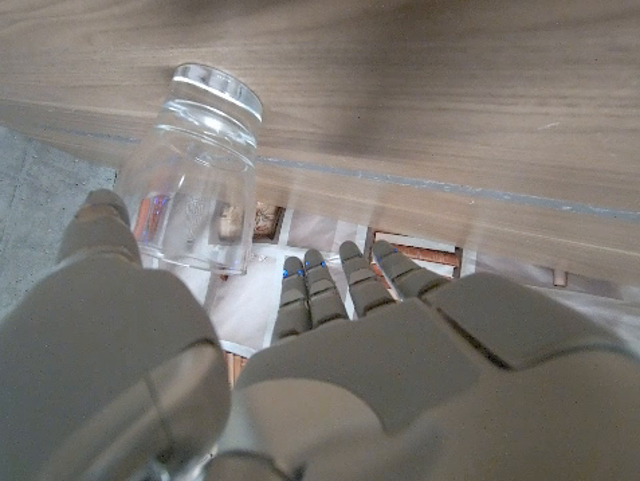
1. Looking at this photo, what's the depth of the spot at pixel (264,157), in cm?
About 31.4 centimeters from the camera.
2. Tell me the distance between the camera and the spot at pixel (301,122). [cm]
Estimated at 21.4 centimeters.
3. Order the spot at pixel (4,237) and the spot at pixel (248,73) by distance to the camera: which is closest?
The spot at pixel (248,73) is closer to the camera.
4. What's the camera's distance to the spot at pixel (274,50), in cm?
It's roughly 14.6 centimeters from the lens.
5. please estimate depth for the spot at pixel (97,35)
[cm]
It's about 16.9 centimeters away.
6. Please determine how far apart the spot at pixel (248,73) and the spot at pixel (274,50) are. [cm]
Around 3.1 centimeters, point to point.
7. Using depth, how far is the spot at pixel (301,122) from the spot at pixel (97,35), in cm?
The distance is about 13.2 centimeters.
